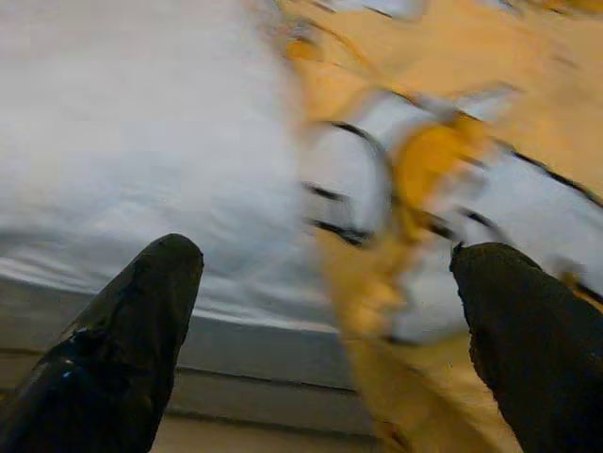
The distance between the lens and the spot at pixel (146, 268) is 7.8 centimetres.
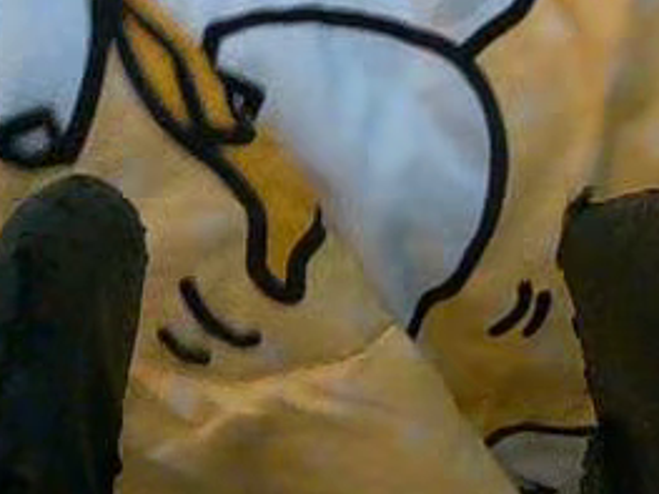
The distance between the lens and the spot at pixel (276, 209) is 27.6 centimetres.
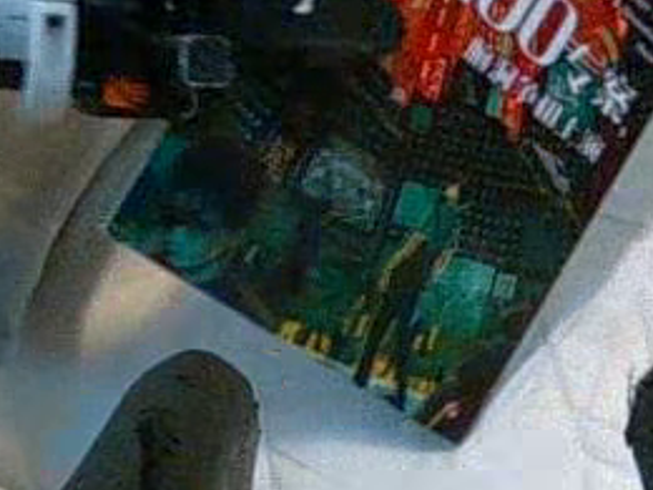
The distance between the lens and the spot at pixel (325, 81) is 30.8 centimetres.
